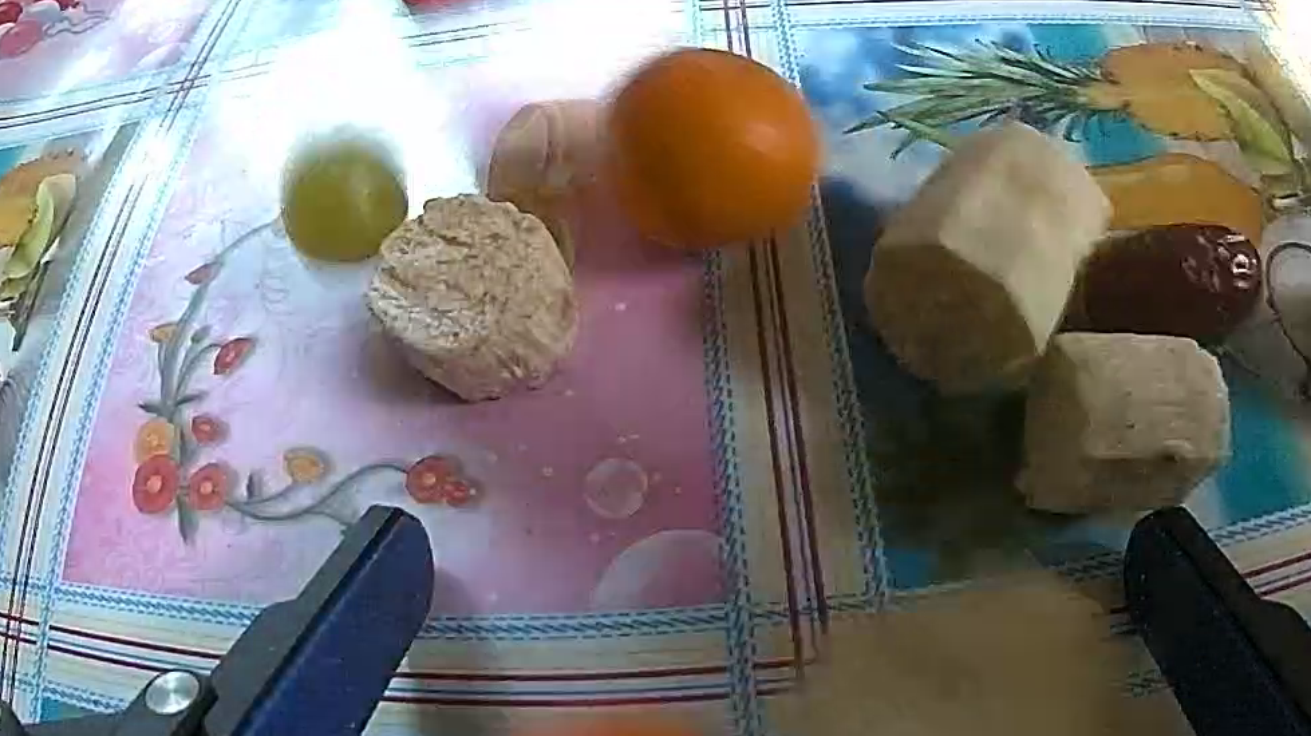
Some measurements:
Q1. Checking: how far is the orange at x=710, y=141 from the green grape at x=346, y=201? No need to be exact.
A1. 0.07 meters

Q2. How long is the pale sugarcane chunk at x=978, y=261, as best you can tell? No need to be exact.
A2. 0.04 meters

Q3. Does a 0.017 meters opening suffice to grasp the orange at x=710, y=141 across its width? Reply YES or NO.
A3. NO

